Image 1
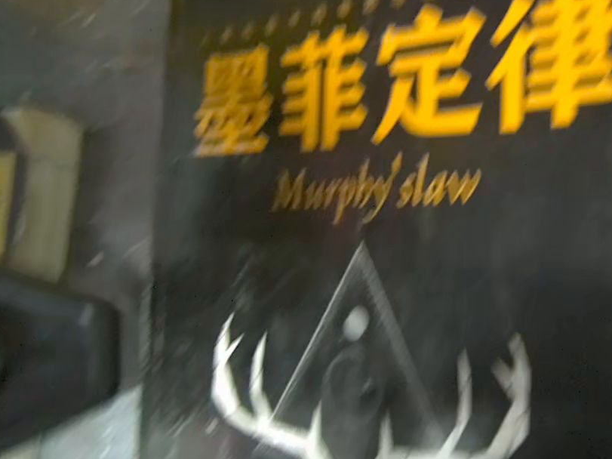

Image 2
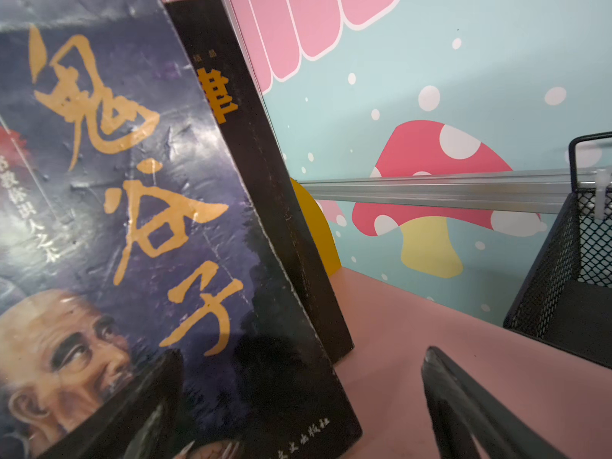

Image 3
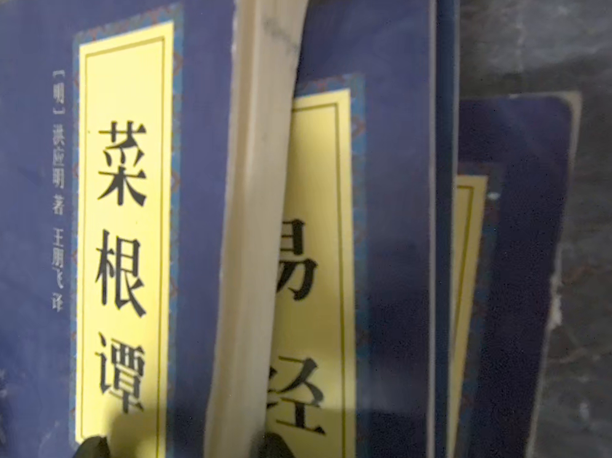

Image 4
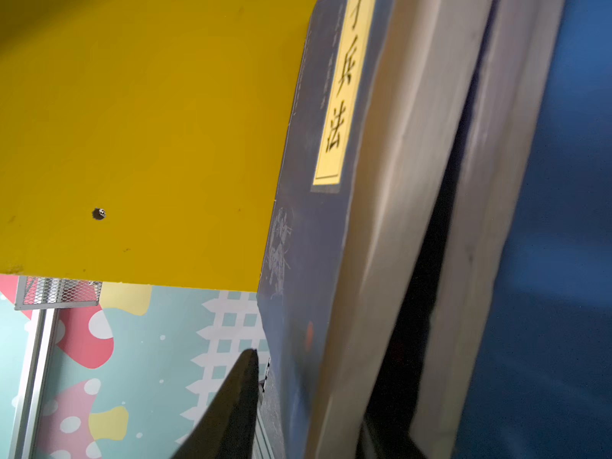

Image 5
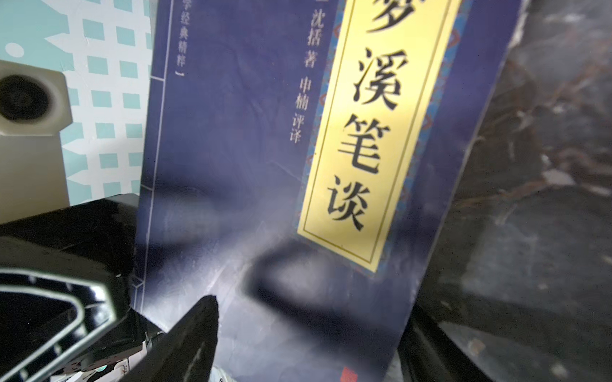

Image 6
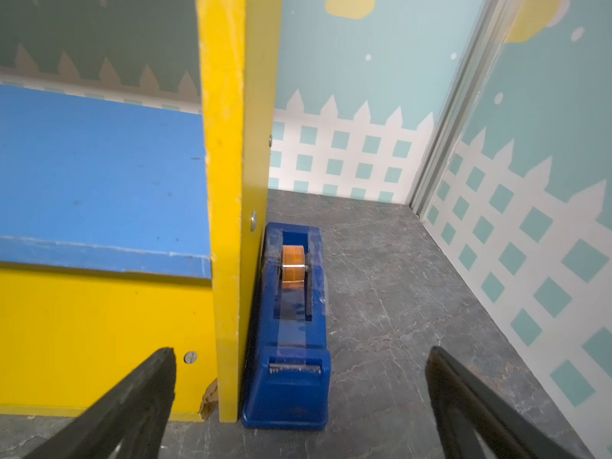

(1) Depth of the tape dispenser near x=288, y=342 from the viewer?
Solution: ~17.8 cm.
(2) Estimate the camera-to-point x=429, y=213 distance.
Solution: ~52.7 cm.
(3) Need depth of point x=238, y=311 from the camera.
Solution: ~13.2 cm.
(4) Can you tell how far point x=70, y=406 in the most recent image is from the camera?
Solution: ~17.3 cm.
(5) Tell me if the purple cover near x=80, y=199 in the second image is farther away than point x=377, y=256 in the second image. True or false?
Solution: False.
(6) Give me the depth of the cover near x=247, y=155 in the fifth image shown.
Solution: ~9.1 cm.
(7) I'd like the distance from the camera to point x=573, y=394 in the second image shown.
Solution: ~11.4 cm.
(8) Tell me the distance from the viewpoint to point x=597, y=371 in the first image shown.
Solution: ~9.4 cm.
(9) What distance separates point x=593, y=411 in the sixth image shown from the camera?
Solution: ~24.5 cm.
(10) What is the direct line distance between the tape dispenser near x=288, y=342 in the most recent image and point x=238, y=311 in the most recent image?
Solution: ~6.1 cm.
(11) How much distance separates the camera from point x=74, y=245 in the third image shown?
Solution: ~9.2 cm.
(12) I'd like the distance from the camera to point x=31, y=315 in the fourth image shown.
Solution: ~44.9 cm.
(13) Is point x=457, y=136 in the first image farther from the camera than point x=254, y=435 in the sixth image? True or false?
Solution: False.
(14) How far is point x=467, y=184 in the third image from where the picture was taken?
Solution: ~10.1 cm.
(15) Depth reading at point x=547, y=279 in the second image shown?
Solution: ~18.9 cm.
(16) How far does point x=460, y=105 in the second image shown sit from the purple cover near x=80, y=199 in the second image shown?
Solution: ~35.4 cm.
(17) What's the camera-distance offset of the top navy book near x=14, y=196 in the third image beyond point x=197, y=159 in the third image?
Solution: ~2.5 cm.
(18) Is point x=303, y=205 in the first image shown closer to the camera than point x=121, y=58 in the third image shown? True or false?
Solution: False.
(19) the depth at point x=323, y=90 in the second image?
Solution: ~44.6 cm.
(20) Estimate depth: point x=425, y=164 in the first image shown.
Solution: ~12.4 cm.
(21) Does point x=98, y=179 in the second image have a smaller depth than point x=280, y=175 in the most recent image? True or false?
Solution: True.
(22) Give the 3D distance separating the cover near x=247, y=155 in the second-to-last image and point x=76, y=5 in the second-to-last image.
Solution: ~61.6 cm.
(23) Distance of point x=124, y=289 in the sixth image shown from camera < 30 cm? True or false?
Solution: True.
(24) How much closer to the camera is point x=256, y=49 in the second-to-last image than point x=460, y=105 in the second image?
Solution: 21.6 cm.
